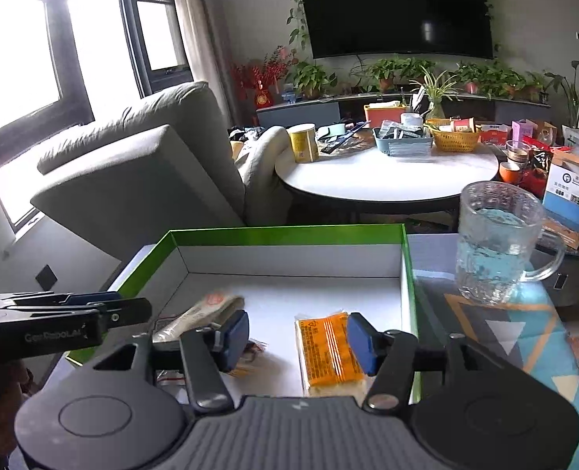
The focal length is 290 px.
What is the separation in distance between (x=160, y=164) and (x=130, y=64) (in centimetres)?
160.4

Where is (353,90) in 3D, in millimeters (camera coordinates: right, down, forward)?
(524, -1217, 2175)

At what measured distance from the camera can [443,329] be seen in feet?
0.752

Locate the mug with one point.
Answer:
[494,248]

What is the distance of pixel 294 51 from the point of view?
2.096m

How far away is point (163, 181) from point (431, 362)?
1.826ft

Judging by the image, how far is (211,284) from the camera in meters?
0.347

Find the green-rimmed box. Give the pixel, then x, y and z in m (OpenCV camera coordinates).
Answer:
(287, 235), at (-0.002, 0.000, 0.300)

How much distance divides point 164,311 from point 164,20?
244.2cm

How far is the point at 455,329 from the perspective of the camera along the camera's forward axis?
0.737 feet

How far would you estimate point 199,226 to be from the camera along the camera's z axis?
26.96 inches

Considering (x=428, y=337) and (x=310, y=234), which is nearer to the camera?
(x=428, y=337)

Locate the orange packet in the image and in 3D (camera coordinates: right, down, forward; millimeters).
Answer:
(328, 349), at (28, 83, 198)

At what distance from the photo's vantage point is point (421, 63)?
1851mm

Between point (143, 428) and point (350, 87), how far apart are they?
2.572 m

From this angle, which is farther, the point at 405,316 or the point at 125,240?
the point at 125,240

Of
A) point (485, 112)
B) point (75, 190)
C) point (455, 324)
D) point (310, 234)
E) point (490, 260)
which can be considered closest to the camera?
point (490, 260)

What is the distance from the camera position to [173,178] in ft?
1.715

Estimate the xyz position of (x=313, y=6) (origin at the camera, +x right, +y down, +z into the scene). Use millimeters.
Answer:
(175, -1870, 1821)

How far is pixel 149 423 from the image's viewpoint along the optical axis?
4.3 cm
